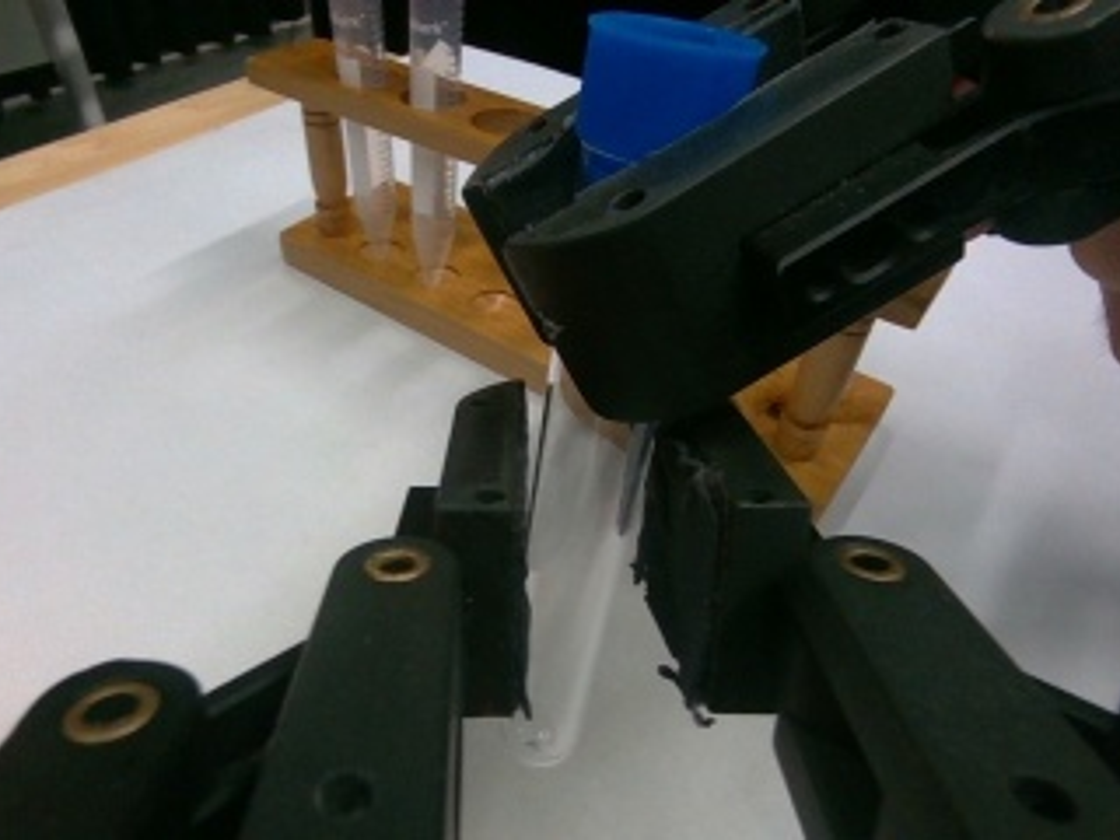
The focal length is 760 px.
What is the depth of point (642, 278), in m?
0.068
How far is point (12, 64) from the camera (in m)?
1.464
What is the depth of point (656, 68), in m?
0.070
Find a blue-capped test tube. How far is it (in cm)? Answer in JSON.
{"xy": [365, 61], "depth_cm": 25.1}
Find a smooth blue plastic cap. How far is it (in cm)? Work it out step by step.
Pixel: (670, 68)
Opposite edges: (584, 93), (726, 111)
Span in the image = sqrt((726 - 584)^2 + (111 - 93)^2) = 143 px
Physical span: about 1.4 cm
Distance = focal length * physical span / span in the image = 760 * 1.4 / 143 = 7.4 cm
